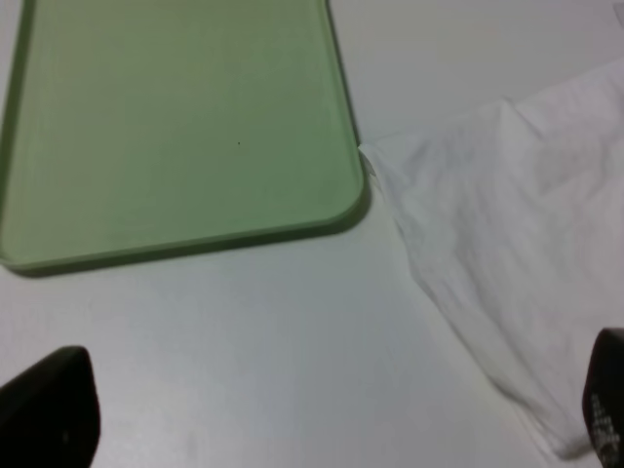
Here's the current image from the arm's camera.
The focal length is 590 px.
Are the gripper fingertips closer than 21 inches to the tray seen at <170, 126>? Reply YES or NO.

YES.

